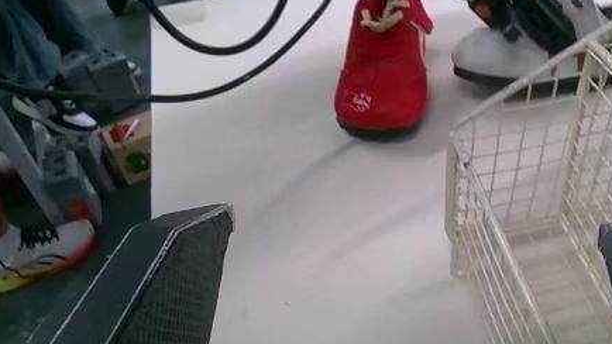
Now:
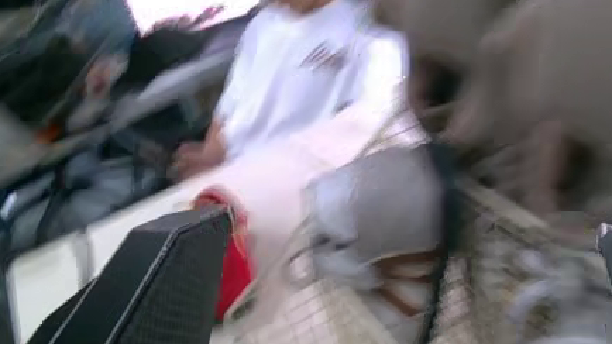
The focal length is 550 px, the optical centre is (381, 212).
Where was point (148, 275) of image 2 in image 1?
on the gripper
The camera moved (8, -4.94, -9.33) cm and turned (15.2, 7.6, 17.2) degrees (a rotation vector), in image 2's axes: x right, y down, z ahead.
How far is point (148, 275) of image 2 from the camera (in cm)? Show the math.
Same point in image 1: it moves with the camera, so can't triangulate
Depth by eye ≈ 6.9 cm
